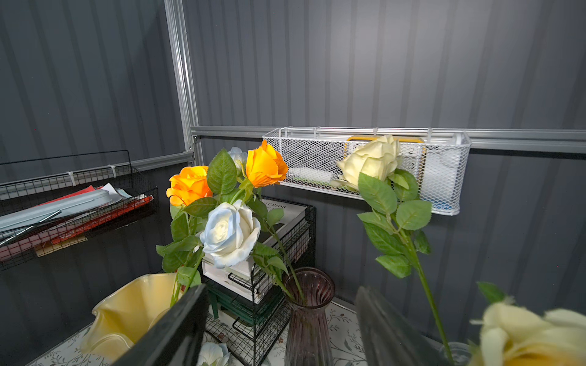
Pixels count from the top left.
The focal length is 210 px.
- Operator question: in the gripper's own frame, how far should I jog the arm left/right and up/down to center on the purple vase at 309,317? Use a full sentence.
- It's 4.0 centimeters to the right and 25.7 centimeters down in the gripper's frame.
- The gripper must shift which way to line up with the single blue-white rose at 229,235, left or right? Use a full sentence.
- The single blue-white rose at 229,235 lies to the gripper's left.
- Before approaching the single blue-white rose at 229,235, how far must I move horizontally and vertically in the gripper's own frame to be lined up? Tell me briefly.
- Go 6.9 centimeters to the left and 8.3 centimeters down.
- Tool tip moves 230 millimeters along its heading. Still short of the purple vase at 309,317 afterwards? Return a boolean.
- false
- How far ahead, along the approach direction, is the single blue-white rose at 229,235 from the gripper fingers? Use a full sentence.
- The forward distance from the fingertips along the tool axis to the single blue-white rose at 229,235 is 13.5 centimeters.
